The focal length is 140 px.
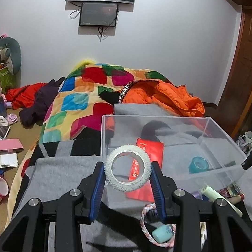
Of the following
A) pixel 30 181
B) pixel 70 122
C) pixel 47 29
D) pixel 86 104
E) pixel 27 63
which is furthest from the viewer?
pixel 27 63

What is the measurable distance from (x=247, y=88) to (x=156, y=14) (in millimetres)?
1621

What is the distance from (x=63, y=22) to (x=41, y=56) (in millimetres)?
476

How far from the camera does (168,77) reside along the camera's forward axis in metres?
1.875

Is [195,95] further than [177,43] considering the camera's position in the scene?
Yes

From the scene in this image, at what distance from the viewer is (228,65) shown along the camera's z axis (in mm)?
1815

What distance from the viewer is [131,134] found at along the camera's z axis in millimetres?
304

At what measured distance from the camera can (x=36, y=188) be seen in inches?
7.71

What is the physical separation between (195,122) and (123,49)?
1543 mm

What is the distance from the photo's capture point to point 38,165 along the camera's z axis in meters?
0.234

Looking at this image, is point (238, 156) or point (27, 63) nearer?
point (238, 156)

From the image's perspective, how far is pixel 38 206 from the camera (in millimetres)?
59

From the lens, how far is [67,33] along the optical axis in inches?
50.23

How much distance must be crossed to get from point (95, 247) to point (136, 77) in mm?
892

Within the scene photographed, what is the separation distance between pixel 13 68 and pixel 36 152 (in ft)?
5.239

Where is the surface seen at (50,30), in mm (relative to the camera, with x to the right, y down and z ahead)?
(-869, -1095, 1195)

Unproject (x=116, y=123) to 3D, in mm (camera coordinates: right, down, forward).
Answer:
(-20, -5, 287)

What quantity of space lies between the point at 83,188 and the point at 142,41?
179.2 cm

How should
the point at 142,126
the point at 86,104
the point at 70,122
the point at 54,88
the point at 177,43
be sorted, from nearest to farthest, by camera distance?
the point at 142,126 < the point at 70,122 < the point at 86,104 < the point at 54,88 < the point at 177,43

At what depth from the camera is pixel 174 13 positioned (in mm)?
1296

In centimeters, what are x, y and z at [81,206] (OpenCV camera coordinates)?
(-2.6, 4.5, 6.9)

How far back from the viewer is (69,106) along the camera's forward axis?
2.006 feet

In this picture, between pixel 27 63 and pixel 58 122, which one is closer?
pixel 58 122
